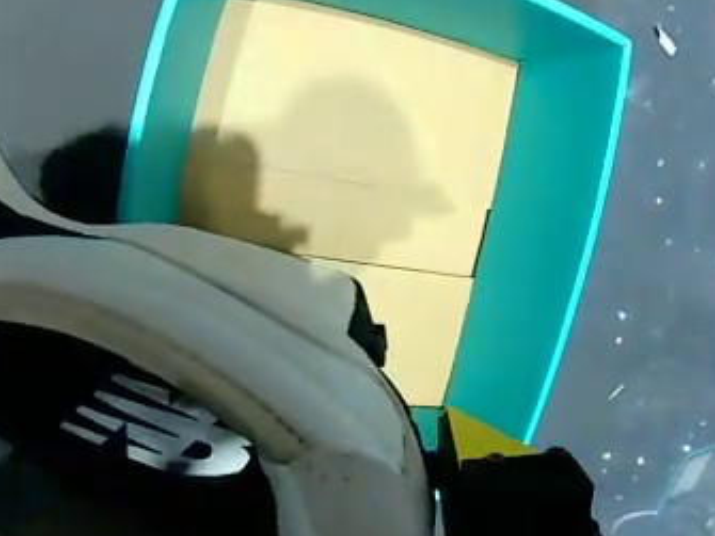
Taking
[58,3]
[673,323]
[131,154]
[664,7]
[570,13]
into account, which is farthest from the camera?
[673,323]

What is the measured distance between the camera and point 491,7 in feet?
0.863

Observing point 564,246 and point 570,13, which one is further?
point 564,246

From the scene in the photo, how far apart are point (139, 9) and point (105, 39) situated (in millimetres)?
38

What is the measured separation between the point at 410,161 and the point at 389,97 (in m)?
0.059

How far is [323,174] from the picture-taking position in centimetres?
37.4

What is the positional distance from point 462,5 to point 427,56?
0.088 m

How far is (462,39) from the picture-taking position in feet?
1.154

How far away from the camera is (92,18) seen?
11.73 inches

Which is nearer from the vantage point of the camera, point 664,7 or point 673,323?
point 664,7

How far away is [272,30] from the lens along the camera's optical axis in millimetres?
332

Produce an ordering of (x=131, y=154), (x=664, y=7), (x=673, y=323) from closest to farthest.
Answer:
(x=131, y=154), (x=664, y=7), (x=673, y=323)

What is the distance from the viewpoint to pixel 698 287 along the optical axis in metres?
0.517

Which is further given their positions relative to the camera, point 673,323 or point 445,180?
point 673,323

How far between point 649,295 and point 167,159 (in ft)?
1.833

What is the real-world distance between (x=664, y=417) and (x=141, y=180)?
0.759 metres

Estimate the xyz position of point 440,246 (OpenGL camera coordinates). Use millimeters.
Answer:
(76, 20, -410)

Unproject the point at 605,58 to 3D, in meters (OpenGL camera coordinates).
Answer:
(0.179, 0.155, -0.272)

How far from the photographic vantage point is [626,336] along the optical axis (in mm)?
504

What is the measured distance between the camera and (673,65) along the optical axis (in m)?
0.416

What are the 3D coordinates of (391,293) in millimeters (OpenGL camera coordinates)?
(31, -23, -413)

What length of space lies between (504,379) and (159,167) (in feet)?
1.018

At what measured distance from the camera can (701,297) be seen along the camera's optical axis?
20.63 inches
